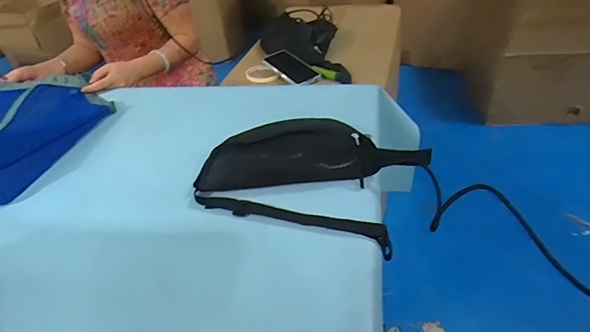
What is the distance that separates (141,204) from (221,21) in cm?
189.4

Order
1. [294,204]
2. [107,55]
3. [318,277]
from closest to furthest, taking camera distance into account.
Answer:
1. [318,277]
2. [294,204]
3. [107,55]

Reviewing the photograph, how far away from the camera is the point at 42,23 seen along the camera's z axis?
2.19 metres

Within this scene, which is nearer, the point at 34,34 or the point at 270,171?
the point at 270,171

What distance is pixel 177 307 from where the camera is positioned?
46.4cm

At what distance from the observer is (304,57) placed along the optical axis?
0.98 metres

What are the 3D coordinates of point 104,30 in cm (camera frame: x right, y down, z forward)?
(-50.5, -35.8, 102.1)

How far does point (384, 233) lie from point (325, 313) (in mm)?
128

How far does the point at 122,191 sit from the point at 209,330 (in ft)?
0.98

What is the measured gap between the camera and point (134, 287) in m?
0.49

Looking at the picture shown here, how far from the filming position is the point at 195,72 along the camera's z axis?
1.18m

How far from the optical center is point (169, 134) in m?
0.73

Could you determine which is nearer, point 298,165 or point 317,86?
point 298,165

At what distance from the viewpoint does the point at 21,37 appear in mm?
2244

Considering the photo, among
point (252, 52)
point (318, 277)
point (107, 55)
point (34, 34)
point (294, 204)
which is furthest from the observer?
point (34, 34)

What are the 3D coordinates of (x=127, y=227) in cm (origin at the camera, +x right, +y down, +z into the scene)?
(-24.6, 9.0, 56.4)

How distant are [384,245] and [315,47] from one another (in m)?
0.62

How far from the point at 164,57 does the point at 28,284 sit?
2.120 feet

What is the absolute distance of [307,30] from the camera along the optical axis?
96.4cm

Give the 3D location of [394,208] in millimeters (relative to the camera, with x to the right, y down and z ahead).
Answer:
(315, 136, 1217)

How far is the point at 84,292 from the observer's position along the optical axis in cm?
49.1

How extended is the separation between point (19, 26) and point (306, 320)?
8.349 ft

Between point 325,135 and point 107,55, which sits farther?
point 107,55
